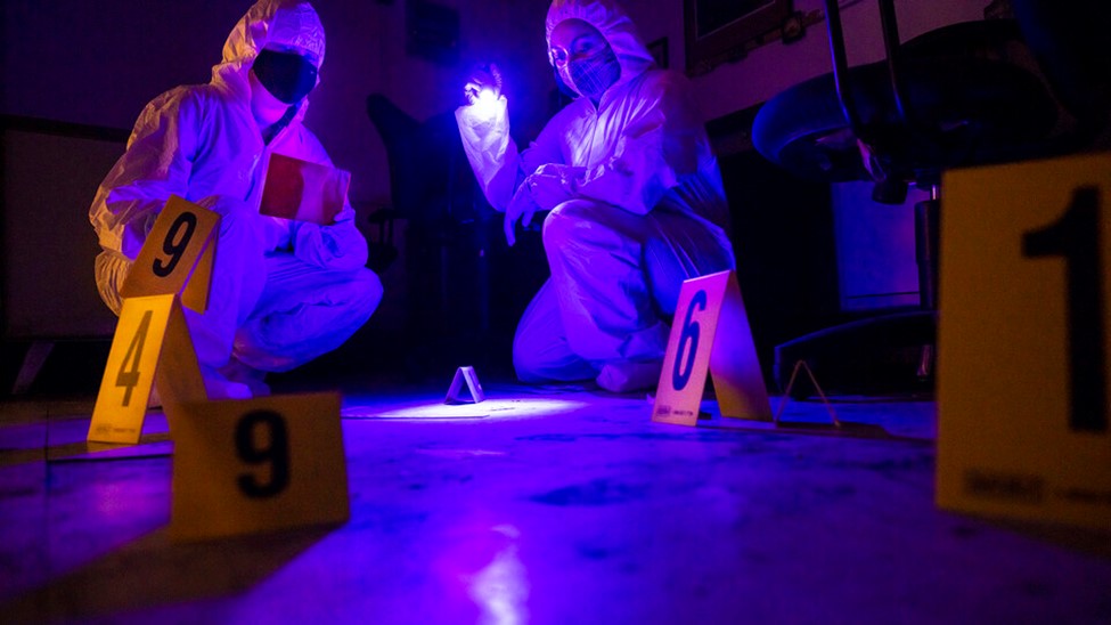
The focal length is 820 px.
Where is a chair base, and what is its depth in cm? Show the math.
Location: (864, 356)
Edge pixels: (773, 370), (936, 343)
Size in pixels = √((936 − 773)² + (370 − 343)²) = 165 px
Real size ≈ 29.2 cm
Depth = focal length × real size / size in pixels = 820 × 29.2 / 165 = 145.1 cm
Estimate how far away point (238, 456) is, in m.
0.70
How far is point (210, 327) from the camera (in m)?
1.53
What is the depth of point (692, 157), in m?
1.72
